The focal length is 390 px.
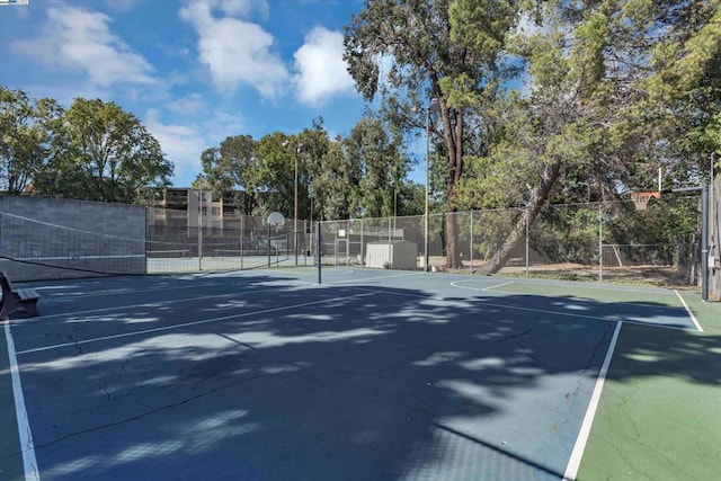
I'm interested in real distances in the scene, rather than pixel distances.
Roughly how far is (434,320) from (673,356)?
12.2 feet

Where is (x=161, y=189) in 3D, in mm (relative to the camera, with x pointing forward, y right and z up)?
(40812, -20744, 5289)

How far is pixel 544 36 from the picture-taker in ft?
53.6

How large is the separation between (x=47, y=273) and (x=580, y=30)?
2225 centimetres

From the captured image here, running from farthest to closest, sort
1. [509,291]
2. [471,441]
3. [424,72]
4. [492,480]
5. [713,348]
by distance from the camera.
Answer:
1. [424,72]
2. [509,291]
3. [713,348]
4. [471,441]
5. [492,480]

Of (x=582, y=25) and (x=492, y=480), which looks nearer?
(x=492, y=480)

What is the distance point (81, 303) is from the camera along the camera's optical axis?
32.1 ft

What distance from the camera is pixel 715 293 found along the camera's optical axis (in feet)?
36.6

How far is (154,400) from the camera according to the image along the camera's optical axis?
390cm

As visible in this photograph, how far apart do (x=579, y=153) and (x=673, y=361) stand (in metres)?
11.8

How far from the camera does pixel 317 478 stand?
2.59 meters

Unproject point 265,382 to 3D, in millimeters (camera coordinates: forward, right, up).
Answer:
(4371, -1064, -1586)

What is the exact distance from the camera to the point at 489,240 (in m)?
21.3

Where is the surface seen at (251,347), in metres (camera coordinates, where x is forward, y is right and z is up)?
(5.79, -1.61, -1.58)

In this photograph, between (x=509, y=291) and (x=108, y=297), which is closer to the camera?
(x=108, y=297)

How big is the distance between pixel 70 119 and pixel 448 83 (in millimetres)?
30018

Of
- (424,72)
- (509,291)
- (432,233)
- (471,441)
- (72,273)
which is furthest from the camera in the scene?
(432,233)

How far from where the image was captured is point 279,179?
48.7 meters

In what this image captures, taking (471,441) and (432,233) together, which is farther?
(432,233)

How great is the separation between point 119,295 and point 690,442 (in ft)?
40.5

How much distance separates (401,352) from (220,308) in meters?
5.22

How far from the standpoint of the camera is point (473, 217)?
21.6 metres

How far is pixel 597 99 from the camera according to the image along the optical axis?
49.5 ft
